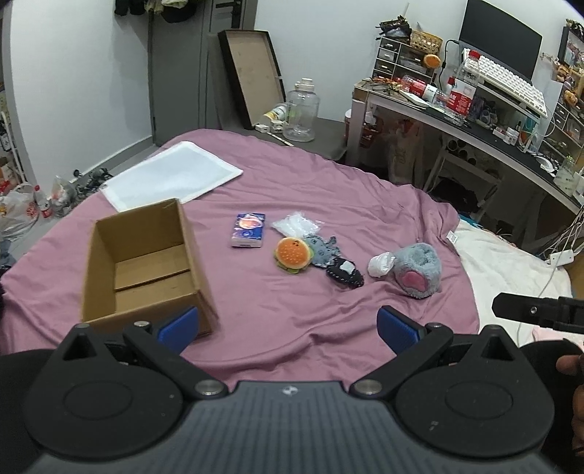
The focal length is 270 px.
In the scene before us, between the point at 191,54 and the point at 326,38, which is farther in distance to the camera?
the point at 191,54

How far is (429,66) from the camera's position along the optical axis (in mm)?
687

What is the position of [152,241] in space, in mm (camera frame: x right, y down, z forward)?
(-228, -3, 413)

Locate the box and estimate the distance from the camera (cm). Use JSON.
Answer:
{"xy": [146, 233], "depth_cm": 40.1}

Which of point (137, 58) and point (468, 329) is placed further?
point (137, 58)

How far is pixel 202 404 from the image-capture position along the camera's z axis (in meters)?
0.052

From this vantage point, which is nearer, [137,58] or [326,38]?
[326,38]

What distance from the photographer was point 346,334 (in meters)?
0.354

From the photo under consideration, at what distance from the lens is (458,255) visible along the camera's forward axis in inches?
20.43

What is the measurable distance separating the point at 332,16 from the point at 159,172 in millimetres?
925

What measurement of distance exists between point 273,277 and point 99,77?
1514 millimetres

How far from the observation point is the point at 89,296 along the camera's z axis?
0.264 m

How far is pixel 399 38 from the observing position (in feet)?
2.296

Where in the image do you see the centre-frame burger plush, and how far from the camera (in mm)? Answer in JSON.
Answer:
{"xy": [293, 253], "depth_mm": 416}

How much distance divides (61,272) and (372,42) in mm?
1225

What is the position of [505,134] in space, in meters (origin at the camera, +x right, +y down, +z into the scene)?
(0.728, -0.366, 0.641)

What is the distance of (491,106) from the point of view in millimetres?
716

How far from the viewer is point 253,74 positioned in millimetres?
922

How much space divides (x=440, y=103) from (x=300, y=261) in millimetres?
700
